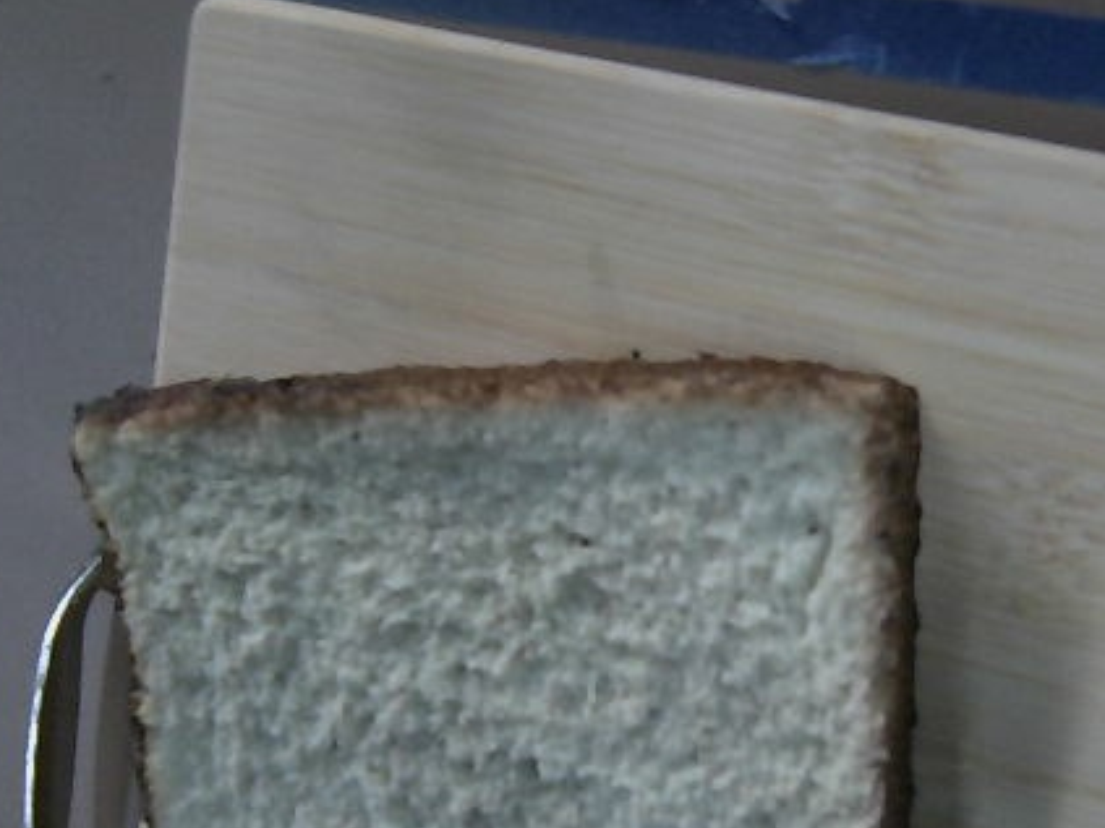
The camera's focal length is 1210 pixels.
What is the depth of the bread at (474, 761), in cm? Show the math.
Actual span ≈ 10.0 cm
Edges: (142, 761), (905, 761)
Apparent span = 905 - 142 = 763 px
Depth = focal length · actual span / apparent span = 1210 · 10.0 / 763 = 15.9 cm
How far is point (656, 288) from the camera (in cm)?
14.9
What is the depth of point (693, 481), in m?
0.138
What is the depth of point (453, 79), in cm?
15.0
